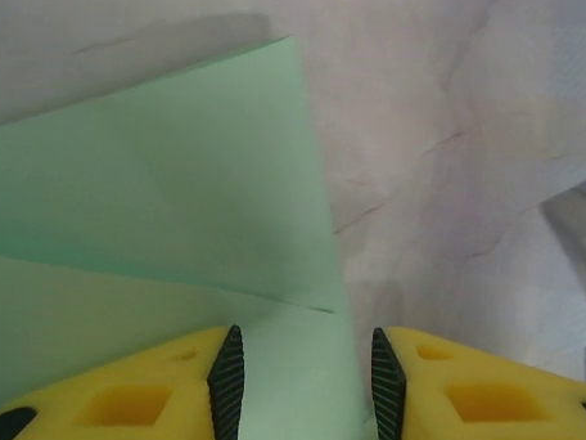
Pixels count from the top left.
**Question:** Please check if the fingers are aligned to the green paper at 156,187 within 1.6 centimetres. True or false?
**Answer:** False

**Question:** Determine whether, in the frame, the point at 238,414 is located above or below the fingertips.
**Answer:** Below

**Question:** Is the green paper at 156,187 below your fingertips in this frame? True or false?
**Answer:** False

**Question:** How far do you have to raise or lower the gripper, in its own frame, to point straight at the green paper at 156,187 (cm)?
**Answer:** 3.1 centimetres up

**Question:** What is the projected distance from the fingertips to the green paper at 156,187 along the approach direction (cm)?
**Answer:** 0.7 centimetres

